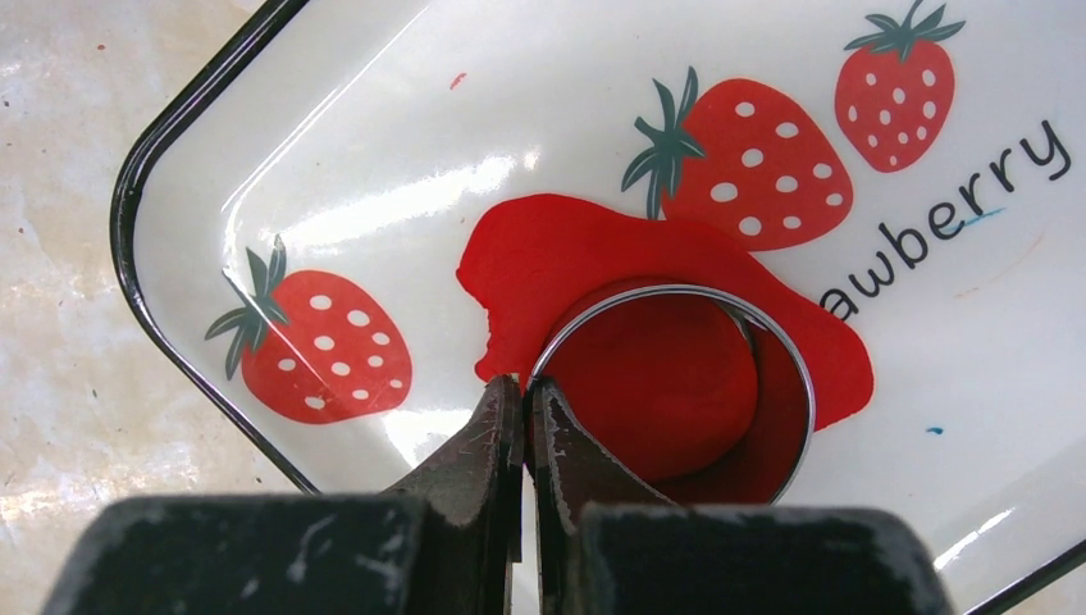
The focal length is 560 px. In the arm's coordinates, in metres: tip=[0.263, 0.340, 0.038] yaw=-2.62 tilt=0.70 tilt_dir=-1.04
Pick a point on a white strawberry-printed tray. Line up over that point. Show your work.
White strawberry-printed tray: pixel (824, 147)
Going straight down, the gripper lands at: (530, 367)
Gap right in the picture ≈ 0.082 m
Gap up in the picture ≈ 0.065 m
Picture right, in the arm's axes = (cos(yaw), sin(yaw)) = (cos(-2.62), sin(-2.62)) = (-0.867, -0.498)
Picture up, in the arm's axes = (-sin(yaw), cos(yaw)) = (0.498, -0.867)
Move = gap right × picture right + gap up × picture up = 0.082 × (-0.867, -0.498) + 0.065 × (0.498, -0.867) = (-0.039, -0.097) m
Goal = tip + move = (0.263, 0.340) + (-0.039, -0.097) = (0.224, 0.243) m
Distance to move = √((-0.039)² + (-0.097)²) = 0.105 m
Lined up already (within 0.02 m)? 0.105 ≥ 0.02, so no
